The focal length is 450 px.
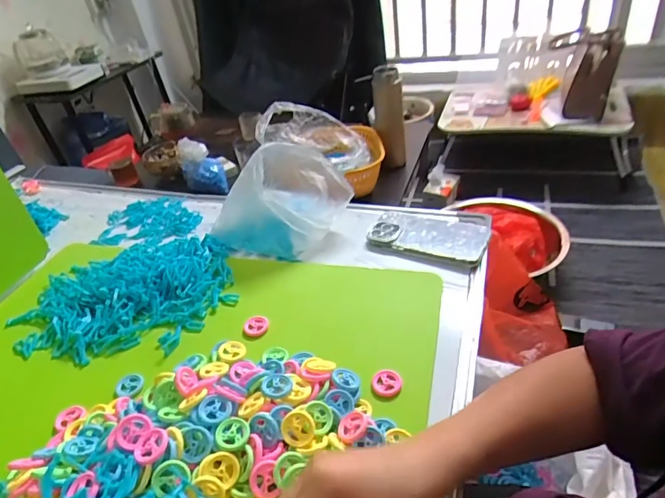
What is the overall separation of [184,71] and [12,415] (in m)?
1.726

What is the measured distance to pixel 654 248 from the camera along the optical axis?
48.63 inches

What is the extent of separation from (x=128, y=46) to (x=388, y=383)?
1.692 metres

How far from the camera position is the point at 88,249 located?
2.268ft

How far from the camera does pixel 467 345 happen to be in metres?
0.499

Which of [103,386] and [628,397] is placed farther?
[103,386]

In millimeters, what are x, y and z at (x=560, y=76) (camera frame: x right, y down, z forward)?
(758, -574, 1513)

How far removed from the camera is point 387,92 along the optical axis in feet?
3.154

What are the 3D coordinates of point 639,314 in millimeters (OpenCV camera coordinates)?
(724, 155, 1073)

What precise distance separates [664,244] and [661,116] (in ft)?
1.565

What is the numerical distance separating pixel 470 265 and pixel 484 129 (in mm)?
1046

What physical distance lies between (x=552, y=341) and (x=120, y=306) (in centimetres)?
77.7

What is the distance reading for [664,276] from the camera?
114.8cm

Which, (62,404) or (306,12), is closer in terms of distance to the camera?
(62,404)

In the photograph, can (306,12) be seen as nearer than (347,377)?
No

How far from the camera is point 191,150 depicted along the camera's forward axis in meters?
0.986

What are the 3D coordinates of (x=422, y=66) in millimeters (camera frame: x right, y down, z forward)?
(334, -679, 1691)

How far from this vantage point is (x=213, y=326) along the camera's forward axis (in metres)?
0.562

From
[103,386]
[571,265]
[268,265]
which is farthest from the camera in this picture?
[571,265]

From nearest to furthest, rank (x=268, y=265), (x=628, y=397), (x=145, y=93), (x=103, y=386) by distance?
(x=628, y=397) → (x=103, y=386) → (x=268, y=265) → (x=145, y=93)

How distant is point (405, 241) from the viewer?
637mm

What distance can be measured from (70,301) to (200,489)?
0.341 metres

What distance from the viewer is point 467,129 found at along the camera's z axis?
4.901 ft
